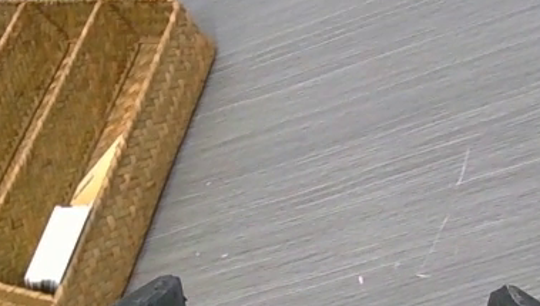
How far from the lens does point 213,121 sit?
0.51m

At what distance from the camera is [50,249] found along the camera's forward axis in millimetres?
411

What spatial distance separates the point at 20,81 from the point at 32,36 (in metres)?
0.04

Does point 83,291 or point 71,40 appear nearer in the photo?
point 83,291

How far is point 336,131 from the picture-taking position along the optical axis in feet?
1.50

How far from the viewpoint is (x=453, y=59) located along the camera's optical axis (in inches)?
17.81

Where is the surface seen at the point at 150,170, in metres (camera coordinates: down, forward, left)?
(0.014, 0.468, 0.086)

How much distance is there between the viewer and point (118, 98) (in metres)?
0.55

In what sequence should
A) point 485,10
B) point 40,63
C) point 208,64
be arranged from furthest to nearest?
point 40,63, point 208,64, point 485,10

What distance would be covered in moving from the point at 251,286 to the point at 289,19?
0.770 ft

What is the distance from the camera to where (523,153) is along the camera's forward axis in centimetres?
39.4

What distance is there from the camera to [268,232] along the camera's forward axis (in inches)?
17.13

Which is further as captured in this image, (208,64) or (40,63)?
(40,63)

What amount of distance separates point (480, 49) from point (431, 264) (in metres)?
0.17

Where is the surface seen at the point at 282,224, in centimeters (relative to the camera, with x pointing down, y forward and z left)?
(5.1, 43.5, -1.0)

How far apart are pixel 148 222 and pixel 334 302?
160 mm

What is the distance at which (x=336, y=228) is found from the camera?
417 mm

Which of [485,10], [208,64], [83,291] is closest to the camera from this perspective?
[83,291]

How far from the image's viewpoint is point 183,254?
0.45m

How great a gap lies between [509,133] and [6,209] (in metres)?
0.36

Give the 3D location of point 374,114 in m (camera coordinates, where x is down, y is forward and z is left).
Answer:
(-0.027, 0.453, -0.077)

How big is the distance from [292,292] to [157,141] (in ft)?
0.52

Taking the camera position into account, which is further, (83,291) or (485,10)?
(485,10)
